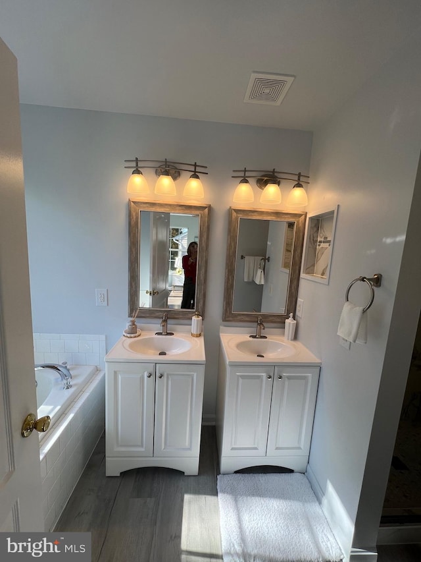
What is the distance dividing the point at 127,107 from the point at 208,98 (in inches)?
22.4

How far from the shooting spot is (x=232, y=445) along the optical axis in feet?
5.43

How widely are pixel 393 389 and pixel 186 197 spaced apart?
161 centimetres

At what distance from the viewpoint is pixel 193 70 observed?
1.30 metres

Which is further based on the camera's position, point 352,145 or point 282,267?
point 282,267

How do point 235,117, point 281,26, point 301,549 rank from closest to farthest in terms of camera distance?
point 281,26
point 301,549
point 235,117

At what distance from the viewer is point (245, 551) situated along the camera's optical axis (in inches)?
49.4

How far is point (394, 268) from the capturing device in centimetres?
104

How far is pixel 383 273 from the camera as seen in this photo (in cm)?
110

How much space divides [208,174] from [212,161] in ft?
0.32

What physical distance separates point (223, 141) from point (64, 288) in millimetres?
1618

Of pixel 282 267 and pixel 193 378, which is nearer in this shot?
pixel 193 378

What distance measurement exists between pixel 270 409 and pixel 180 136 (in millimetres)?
1982

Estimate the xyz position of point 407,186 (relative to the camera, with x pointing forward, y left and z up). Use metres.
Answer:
(0.99, -0.78, 0.38)

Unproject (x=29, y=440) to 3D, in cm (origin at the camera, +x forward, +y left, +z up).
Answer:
(77, 56, -49)

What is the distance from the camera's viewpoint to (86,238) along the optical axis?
1855mm

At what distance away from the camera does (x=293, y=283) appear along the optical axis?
77.9 inches

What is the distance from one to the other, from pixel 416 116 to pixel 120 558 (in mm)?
2331

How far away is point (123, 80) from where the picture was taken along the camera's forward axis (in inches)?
55.7

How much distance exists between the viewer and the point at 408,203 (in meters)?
0.98

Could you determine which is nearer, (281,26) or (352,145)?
(281,26)

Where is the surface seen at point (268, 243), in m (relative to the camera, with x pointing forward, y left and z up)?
(1.94, -0.45, 0.29)

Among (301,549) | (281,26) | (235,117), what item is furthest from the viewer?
(235,117)
